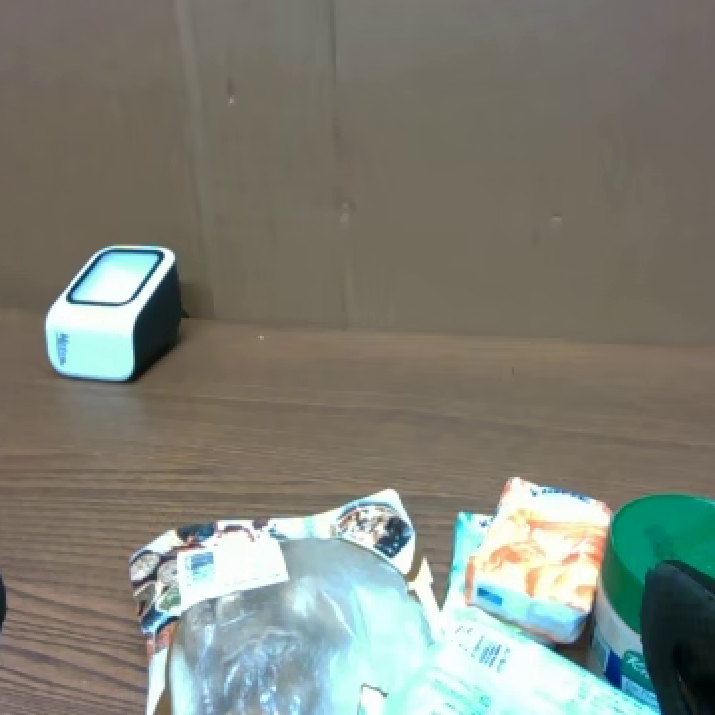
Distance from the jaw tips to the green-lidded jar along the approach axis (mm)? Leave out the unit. 128
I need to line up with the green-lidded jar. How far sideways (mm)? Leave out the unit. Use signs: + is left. -136
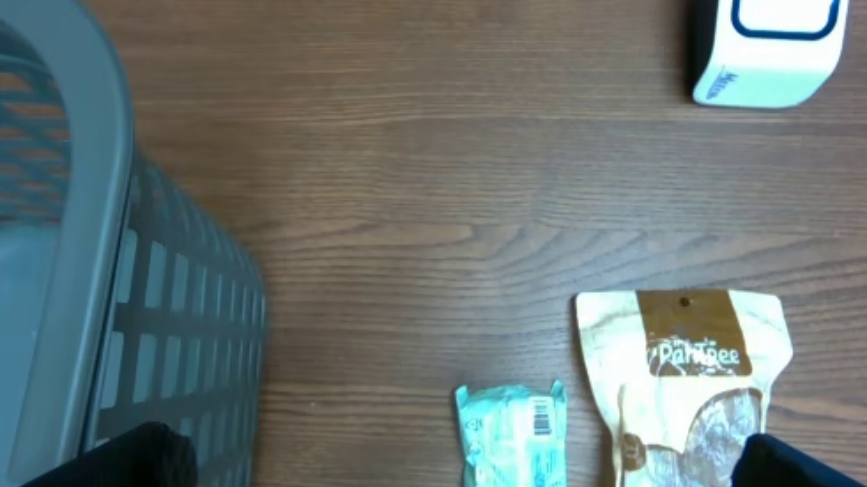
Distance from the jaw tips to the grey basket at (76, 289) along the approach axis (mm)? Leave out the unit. 62
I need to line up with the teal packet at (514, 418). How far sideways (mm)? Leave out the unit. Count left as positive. -38
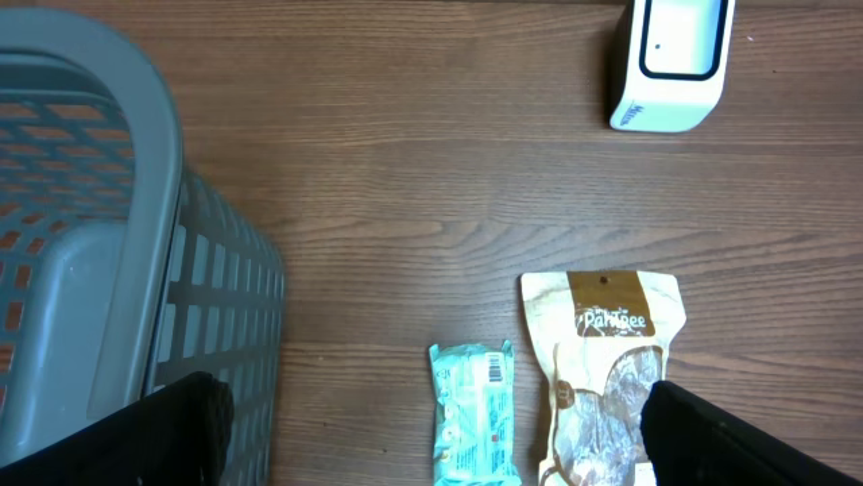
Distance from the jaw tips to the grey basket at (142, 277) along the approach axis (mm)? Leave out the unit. 60
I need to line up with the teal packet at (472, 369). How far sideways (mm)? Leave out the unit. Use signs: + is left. -35
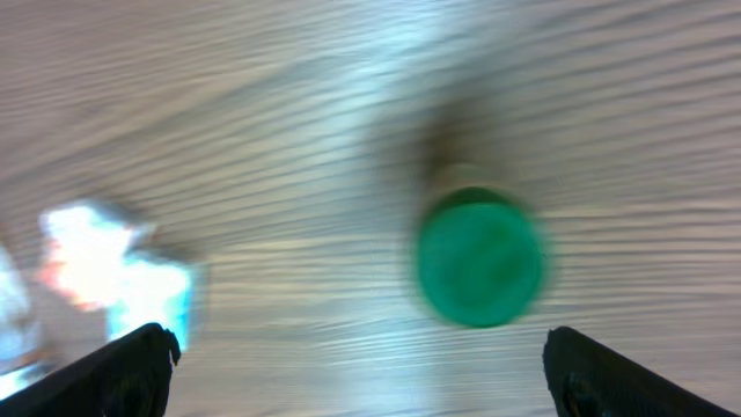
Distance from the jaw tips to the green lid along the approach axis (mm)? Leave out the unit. 68
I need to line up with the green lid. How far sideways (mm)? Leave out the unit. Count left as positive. -49
